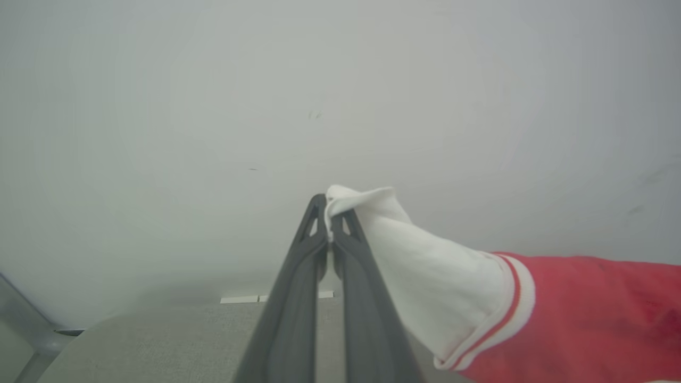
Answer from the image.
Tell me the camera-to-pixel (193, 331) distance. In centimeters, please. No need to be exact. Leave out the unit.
36
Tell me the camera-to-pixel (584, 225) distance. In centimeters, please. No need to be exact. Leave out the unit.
54
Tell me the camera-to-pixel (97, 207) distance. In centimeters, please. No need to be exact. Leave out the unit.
48
